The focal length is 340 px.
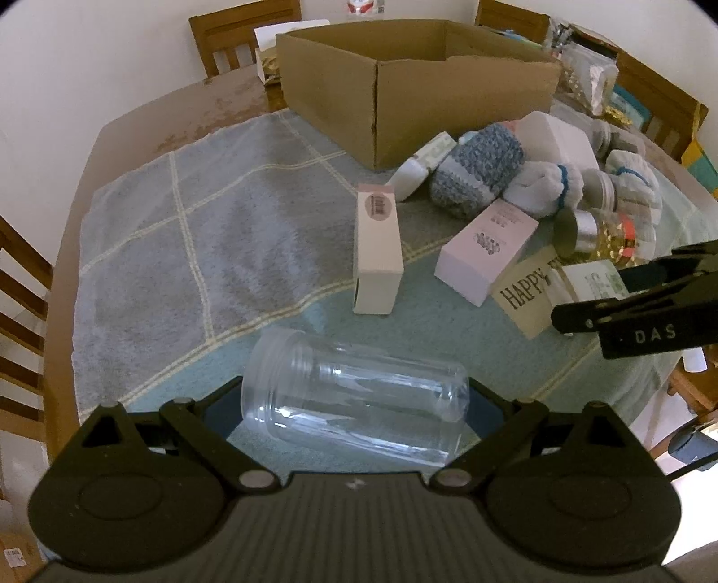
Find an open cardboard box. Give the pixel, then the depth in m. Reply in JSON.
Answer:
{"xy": [404, 85], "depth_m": 0.222}

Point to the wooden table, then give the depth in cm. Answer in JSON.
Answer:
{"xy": [188, 107], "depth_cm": 43.9}

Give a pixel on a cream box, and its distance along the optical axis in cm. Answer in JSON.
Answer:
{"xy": [377, 247], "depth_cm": 18.1}

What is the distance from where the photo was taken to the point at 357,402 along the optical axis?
0.407ft

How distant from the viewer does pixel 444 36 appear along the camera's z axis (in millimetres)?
397

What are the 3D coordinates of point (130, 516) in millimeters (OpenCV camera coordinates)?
(-40, 38, 40)

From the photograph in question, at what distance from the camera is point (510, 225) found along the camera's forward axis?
21.0cm

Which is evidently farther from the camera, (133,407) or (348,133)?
(348,133)

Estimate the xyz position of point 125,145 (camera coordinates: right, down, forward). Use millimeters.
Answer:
(-357, -240, 384)

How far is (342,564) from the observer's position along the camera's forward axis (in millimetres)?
38

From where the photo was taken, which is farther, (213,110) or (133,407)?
(213,110)

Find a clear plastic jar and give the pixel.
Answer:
[354,403]

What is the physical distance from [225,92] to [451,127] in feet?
1.356

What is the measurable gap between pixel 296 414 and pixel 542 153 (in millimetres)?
285

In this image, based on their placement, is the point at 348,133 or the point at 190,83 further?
the point at 190,83

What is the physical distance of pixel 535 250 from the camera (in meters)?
0.233

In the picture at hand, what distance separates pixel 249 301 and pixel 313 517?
0.560ft

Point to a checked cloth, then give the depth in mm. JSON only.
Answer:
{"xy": [202, 233], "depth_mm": 246}

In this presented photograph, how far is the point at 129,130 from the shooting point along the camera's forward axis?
16.60 inches

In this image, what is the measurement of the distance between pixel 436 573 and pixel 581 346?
0.205 metres

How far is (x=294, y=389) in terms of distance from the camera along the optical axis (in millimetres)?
125

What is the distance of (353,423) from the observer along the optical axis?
0.401ft
